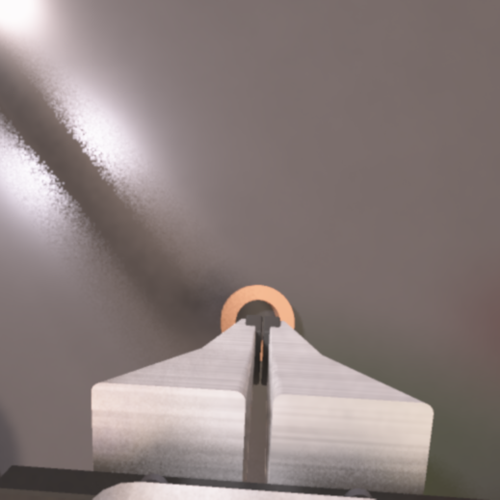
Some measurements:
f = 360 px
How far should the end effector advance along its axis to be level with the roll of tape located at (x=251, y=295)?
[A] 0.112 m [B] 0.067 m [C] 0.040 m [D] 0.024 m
A
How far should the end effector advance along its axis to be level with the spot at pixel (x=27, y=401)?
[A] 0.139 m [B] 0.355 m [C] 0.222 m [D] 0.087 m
D
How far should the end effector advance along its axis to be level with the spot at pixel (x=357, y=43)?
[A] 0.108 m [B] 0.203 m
B
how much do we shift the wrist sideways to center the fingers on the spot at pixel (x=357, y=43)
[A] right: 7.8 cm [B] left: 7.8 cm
A
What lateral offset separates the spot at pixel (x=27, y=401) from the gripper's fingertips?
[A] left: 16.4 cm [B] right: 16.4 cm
A
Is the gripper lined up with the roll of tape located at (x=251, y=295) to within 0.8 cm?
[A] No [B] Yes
A
